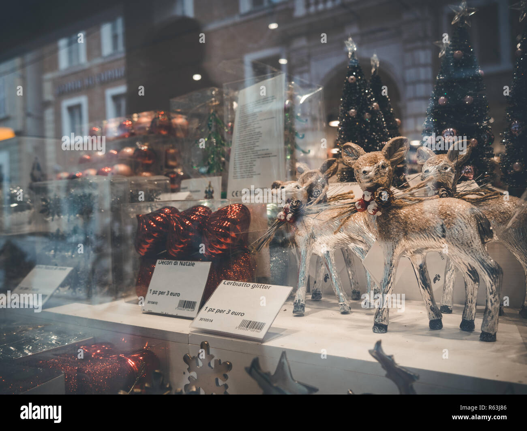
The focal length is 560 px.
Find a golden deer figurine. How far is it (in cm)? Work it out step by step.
Pixel: (424, 232)
Edge pixels: (348, 143), (497, 330)
Apparent size = √((497 - 348)² + (330 - 143)²) = 239 px
Actual size ≈ 22.5 cm
Distance from the camera = focal length × actual size / apparent size = 560 × 22.5 / 239 = 52.7 cm
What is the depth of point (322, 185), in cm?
61.9
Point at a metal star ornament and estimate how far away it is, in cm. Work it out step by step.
Pixel: (278, 378)
Edge pixels: (245, 367), (314, 392)
Apparent size = √((314 - 245)² + (392 - 367)²) = 73 px
Actual size ≈ 6.1 cm
Distance from the camera = focal length × actual size / apparent size = 560 × 6.1 / 73 = 46.8 cm
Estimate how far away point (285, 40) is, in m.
0.677
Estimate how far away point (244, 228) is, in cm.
64.0
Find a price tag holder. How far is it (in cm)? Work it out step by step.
Pixel: (242, 309)
Edge pixels: (190, 324), (290, 292)
Apparent size = √((290 - 190)² + (324 - 292)²) = 105 px
Actual size ≈ 10.4 cm
Distance from the camera = focal length × actual size / apparent size = 560 × 10.4 / 105 = 55.5 cm
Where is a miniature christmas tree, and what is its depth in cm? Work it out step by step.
Pixel: (358, 113)
Edge pixels: (350, 37), (352, 179)
Apparent size = √((352 - 350)² + (179 - 37)²) = 142 px
Actual size ≈ 17.5 cm
Distance from the camera = focal length × actual size / apparent size = 560 × 17.5 / 142 = 69.0 cm
